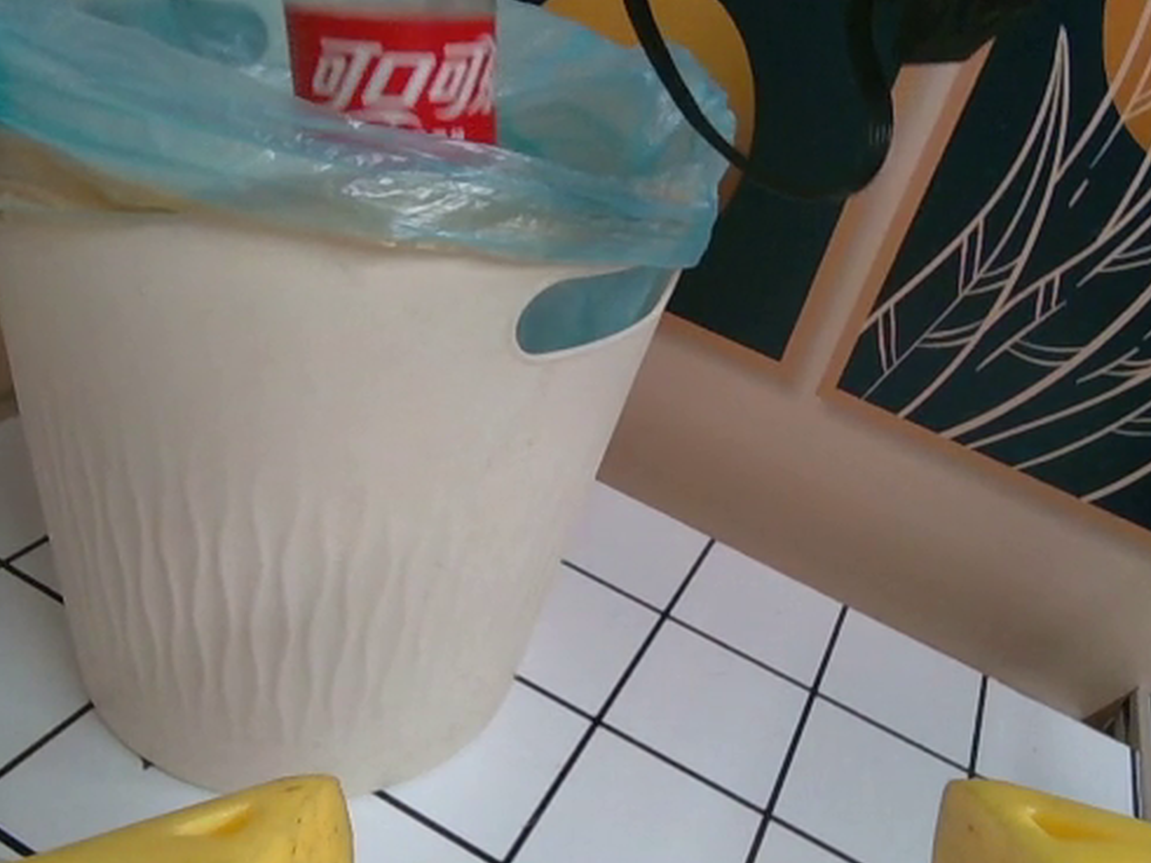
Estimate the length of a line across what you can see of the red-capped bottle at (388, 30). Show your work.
Physical span: about 5.4 cm
Edge pixels: (289, 30), (495, 30)
Span in pixels = 495 - 289 = 206 px
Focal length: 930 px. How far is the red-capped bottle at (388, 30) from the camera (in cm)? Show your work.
Distance from the camera = focal length * physical span / span in pixels = 930 * 5.4 / 206 = 24.4 cm
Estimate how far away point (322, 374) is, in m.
0.256
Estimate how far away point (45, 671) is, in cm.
42.9
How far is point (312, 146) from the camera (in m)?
0.223
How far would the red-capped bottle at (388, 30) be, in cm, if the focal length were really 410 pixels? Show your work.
Distance from the camera = focal length * physical span / span in pixels = 410 * 5.4 / 206 = 10.7 cm
